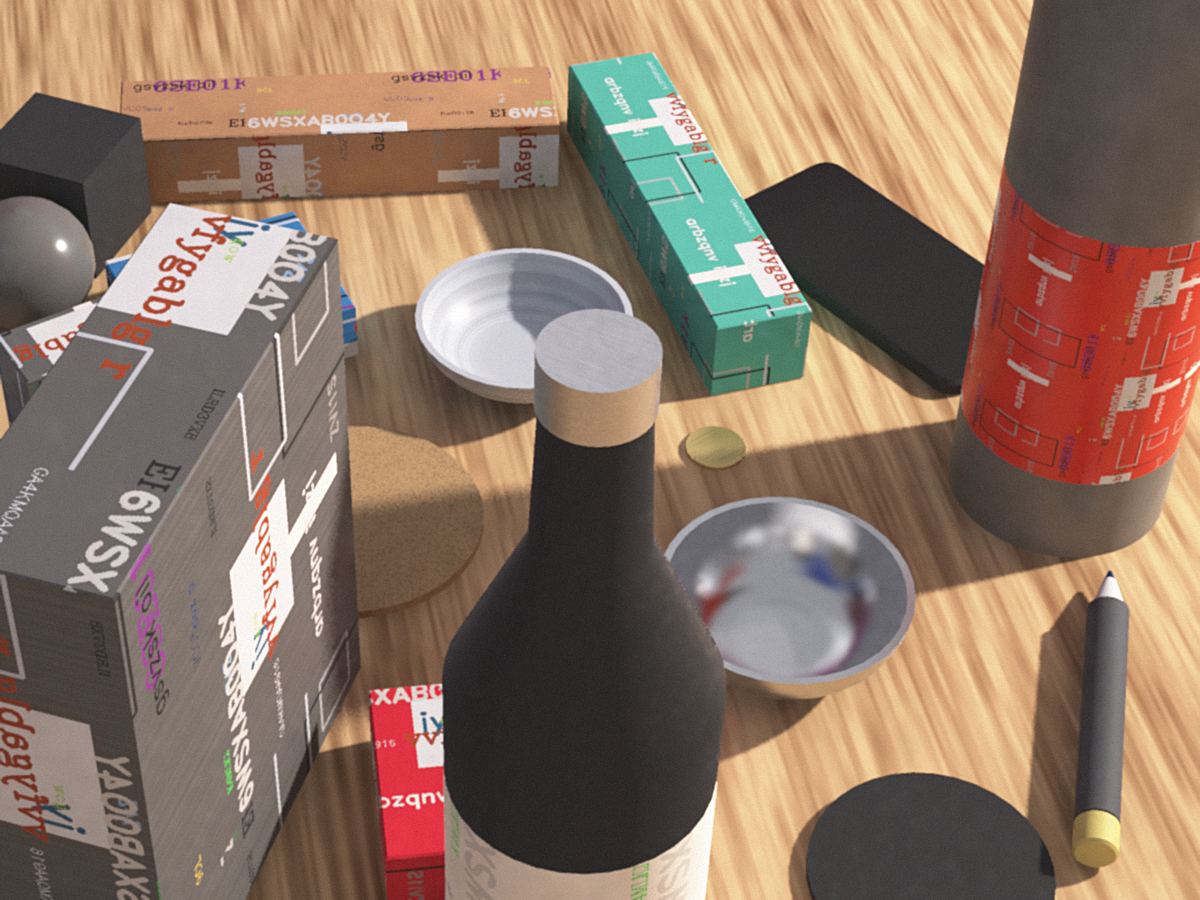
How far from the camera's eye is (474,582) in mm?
913

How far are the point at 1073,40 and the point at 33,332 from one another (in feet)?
1.307

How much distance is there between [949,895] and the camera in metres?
0.808

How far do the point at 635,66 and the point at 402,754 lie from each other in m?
0.416

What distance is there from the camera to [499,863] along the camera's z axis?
2.092ft

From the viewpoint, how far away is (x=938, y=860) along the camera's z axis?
818mm

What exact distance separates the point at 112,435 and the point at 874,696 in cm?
33.0

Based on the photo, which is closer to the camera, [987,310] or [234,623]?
[234,623]

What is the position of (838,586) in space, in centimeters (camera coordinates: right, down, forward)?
(9.1, 5.2, 90.7)

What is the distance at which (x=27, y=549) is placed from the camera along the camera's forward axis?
0.638 m

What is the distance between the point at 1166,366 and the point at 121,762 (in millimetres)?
415

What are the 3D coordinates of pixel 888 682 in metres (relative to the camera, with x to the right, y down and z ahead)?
(0.107, 0.087, 0.883)

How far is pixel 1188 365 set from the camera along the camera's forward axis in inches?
34.67

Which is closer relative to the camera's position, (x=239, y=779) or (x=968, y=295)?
(x=239, y=779)

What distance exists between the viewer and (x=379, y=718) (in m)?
0.825

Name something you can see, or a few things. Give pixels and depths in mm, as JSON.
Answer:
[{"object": "bowl", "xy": [794, 594], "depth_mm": 909}, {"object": "phone", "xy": [875, 269], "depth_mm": 1049}]

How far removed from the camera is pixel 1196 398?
1006mm

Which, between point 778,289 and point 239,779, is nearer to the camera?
point 239,779
